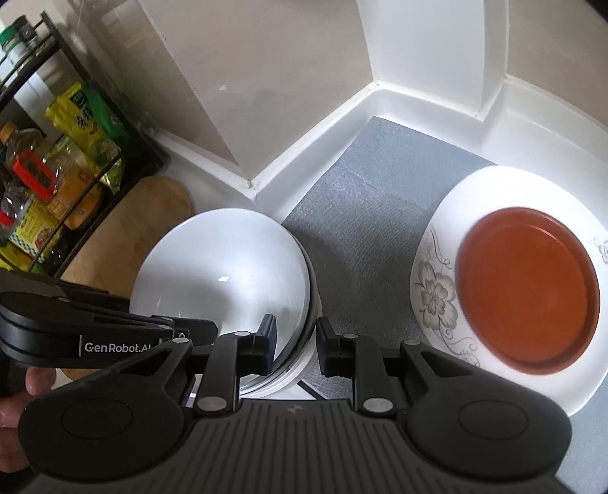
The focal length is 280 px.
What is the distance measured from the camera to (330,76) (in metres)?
0.270

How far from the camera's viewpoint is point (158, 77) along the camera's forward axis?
214 millimetres

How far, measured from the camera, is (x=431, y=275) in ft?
0.669

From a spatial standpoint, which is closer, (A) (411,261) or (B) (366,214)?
(A) (411,261)

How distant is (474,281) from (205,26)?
0.298m

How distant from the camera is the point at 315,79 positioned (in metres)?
0.260

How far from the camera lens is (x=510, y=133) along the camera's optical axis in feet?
0.927

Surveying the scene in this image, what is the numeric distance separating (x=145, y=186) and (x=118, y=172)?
71mm

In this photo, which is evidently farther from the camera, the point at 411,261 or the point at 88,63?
the point at 88,63

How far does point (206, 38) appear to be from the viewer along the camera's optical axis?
0.163 m

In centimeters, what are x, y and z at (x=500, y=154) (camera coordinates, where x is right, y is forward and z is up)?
(25.7, 27.2, 12.5)

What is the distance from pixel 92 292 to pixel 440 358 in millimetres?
206

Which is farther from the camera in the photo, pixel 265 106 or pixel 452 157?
pixel 452 157

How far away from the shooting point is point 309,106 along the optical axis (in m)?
0.276

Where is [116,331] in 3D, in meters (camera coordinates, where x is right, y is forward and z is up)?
(-0.076, 0.099, -0.033)

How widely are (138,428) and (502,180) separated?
0.307m

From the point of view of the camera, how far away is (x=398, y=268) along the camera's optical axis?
0.806ft

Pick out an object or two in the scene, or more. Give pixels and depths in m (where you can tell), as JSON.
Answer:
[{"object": "black rack", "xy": [71, 52]}, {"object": "white flowered plate", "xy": [433, 296], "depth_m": 0.197}, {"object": "small brown plate", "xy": [528, 293], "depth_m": 0.182}]
